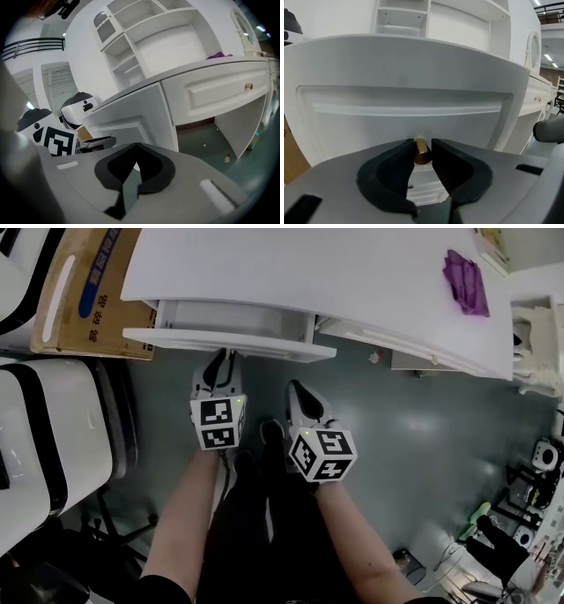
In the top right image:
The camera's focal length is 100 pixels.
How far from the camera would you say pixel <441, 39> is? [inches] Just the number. 23.8
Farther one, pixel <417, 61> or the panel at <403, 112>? panel at <403, 112>
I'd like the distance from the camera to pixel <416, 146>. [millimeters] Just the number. 107
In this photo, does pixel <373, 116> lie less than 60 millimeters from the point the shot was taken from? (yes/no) no
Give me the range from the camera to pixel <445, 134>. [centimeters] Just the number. 11.8
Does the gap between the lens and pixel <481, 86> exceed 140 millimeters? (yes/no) no
